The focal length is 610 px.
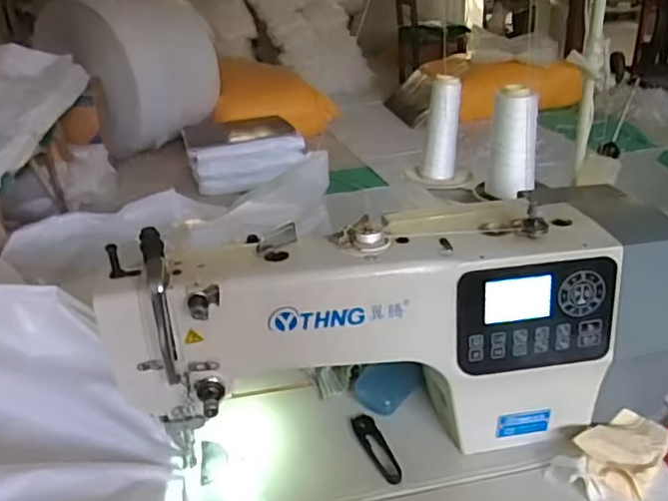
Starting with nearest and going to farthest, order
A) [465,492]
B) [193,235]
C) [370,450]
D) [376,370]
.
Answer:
[465,492] → [370,450] → [376,370] → [193,235]

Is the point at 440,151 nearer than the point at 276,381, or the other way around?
the point at 276,381

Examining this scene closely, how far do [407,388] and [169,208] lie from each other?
1.883 metres

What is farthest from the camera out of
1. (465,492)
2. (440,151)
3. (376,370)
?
(440,151)

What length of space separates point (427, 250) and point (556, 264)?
0.372 ft

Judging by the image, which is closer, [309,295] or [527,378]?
[309,295]

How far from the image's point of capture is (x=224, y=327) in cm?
51.8

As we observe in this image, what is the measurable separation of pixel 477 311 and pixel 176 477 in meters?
0.337

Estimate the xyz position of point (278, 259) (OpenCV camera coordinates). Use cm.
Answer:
(-4.9, 0.8, 54.0)

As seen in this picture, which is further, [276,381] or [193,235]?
[193,235]

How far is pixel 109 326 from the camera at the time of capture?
51.1 cm

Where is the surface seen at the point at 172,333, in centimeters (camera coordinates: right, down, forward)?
(-13.4, 6.9, 51.4)

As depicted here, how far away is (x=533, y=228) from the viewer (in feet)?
1.791

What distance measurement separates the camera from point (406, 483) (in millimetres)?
590

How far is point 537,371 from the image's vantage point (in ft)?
1.954

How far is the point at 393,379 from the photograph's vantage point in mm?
704

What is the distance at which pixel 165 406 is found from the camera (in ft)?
1.837

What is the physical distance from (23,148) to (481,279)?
234.7cm

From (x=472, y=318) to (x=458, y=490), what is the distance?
0.165m

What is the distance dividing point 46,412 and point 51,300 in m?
0.119

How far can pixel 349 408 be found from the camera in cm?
68.4

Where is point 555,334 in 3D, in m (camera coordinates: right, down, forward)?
(0.206, 0.078, 0.559)

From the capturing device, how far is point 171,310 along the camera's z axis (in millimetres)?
507
